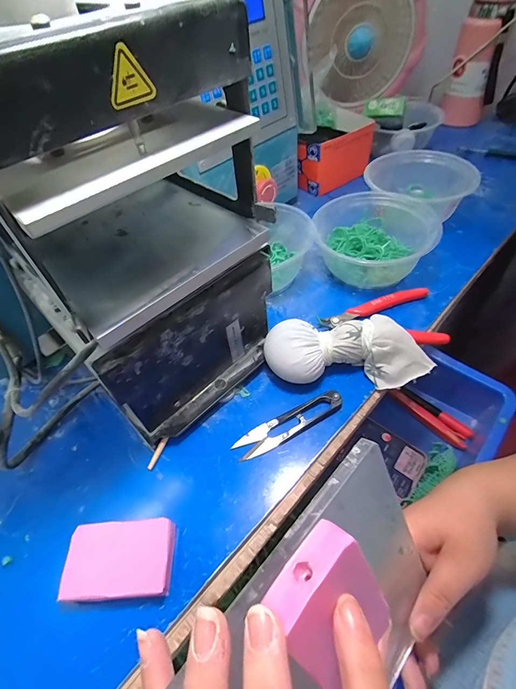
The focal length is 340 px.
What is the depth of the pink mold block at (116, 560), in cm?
24.2
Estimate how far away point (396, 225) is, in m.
0.376
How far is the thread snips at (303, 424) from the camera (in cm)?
30.0
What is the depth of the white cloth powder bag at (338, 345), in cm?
31.8
